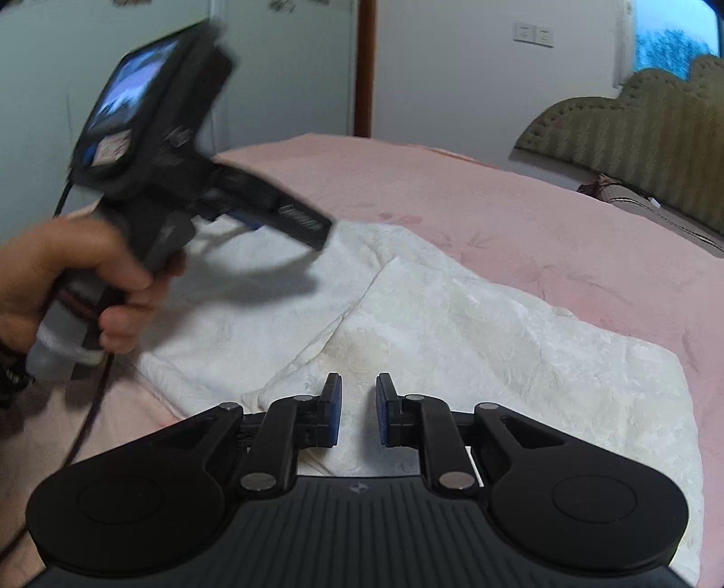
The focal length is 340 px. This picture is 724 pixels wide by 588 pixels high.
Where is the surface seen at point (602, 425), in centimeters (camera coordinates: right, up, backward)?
(14.4, -6.8, -15.7)

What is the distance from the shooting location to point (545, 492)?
0.170ft

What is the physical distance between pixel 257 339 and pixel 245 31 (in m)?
1.283

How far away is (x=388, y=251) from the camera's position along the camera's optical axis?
305mm

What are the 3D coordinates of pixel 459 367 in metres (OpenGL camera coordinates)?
(0.058, -0.033, -0.194)

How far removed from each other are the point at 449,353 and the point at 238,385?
0.422ft

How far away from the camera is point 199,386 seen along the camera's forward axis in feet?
0.607

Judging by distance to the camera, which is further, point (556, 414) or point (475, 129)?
point (475, 129)

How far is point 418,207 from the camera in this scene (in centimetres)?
44.3

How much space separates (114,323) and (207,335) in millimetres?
79

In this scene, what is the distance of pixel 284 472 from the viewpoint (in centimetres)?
6.2

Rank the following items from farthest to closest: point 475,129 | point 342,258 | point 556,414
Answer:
point 475,129 → point 342,258 → point 556,414

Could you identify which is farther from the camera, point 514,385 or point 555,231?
point 555,231

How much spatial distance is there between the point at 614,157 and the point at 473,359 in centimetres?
147.6

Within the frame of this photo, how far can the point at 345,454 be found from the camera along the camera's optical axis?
13.3cm

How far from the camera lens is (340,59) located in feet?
4.398

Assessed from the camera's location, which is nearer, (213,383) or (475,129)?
(213,383)

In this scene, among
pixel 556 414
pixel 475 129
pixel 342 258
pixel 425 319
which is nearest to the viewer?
pixel 556 414

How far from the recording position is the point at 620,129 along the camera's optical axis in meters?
0.951

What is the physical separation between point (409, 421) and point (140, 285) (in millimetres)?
148

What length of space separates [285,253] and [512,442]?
270 mm

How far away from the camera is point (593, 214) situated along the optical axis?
1.705 ft

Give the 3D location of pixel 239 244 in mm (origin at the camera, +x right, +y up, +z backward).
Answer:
(-120, 68, -317)
